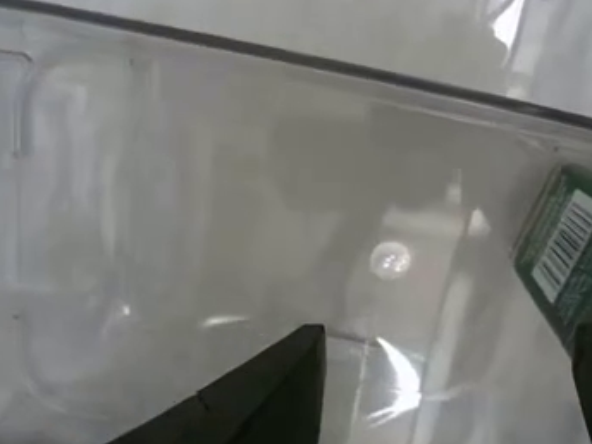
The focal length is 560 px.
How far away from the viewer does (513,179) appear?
187 millimetres

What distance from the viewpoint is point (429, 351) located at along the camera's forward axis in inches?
8.29

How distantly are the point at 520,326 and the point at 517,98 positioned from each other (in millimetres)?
85

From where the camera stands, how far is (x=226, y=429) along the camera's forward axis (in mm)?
66

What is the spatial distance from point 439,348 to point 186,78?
13.3 centimetres

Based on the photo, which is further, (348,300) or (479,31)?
(348,300)

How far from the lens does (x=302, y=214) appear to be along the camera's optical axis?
8.03 inches

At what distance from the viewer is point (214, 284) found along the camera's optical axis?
0.713 feet

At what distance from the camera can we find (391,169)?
0.194 m

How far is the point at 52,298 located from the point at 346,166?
0.124 m

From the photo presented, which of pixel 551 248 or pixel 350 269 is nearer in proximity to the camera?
pixel 551 248

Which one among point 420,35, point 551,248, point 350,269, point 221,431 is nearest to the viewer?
point 221,431

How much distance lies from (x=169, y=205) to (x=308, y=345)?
12.9 centimetres

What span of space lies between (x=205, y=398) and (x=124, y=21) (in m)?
0.155

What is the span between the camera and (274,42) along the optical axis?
19.0cm

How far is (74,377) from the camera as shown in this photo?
0.238 meters

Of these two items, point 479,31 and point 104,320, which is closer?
point 479,31

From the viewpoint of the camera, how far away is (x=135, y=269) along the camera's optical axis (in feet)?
0.725

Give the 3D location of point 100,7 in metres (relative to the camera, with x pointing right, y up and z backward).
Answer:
(-0.061, 0.069, -0.197)

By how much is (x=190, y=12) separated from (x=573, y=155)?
0.137 metres

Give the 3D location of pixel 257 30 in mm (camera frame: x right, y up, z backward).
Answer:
(-12, 62, -190)

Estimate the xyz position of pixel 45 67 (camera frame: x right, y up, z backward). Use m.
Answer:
(-0.081, 0.051, -0.205)

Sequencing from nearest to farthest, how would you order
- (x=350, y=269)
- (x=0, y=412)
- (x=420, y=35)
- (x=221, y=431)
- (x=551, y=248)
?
1. (x=221, y=431)
2. (x=551, y=248)
3. (x=420, y=35)
4. (x=350, y=269)
5. (x=0, y=412)
